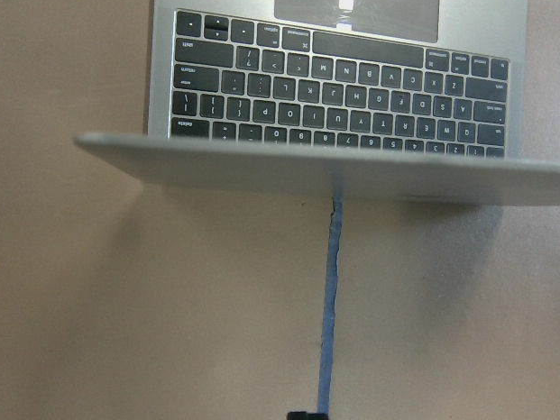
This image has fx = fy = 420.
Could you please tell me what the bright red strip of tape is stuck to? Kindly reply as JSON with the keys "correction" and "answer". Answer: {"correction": "The strip is blue, not red.", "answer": "the brown surface"}
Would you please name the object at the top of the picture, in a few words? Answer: An open laptop
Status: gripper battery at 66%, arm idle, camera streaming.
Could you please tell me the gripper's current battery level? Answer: The gripper's battery is at 66%.
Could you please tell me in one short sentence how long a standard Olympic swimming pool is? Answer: A standard Olympic swimming pool is 50 metres long.
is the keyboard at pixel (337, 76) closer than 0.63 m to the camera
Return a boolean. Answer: True
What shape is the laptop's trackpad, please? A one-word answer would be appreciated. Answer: Rectangular
